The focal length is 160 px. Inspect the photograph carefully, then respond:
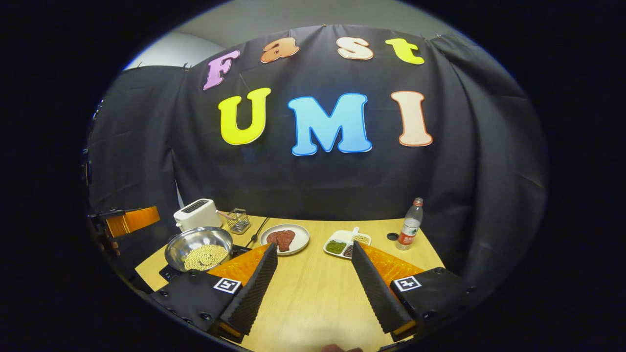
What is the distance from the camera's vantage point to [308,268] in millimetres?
436

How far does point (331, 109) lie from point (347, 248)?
2.117 feet

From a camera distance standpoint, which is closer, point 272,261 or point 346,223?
point 272,261

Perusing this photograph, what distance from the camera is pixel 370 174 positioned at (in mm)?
672

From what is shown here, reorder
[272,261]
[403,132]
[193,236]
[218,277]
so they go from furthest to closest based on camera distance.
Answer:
[403,132] → [193,236] → [272,261] → [218,277]

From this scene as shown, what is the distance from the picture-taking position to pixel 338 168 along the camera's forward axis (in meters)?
0.692

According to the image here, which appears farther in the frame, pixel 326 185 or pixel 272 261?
pixel 326 185

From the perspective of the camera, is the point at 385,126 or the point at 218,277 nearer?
the point at 218,277

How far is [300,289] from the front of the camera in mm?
345

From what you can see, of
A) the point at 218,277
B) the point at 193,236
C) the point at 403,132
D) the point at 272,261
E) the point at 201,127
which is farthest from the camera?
the point at 201,127

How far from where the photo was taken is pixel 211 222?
0.612 meters

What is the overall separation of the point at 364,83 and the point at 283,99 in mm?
392

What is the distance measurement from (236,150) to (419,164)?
920 mm

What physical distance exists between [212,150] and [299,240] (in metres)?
0.747

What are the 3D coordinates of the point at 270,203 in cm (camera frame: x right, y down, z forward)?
(-22.8, 13.8, 79.4)

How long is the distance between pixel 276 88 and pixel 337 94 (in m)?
0.302

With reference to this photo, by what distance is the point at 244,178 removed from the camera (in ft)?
2.572

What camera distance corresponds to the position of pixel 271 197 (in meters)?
0.785

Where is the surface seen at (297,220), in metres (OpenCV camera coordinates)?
(-0.085, 0.227, 0.754)

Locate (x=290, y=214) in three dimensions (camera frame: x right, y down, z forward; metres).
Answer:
(-0.124, 0.206, 0.791)

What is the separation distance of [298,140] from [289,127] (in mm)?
83

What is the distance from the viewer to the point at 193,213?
514mm

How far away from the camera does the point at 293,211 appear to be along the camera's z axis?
783mm
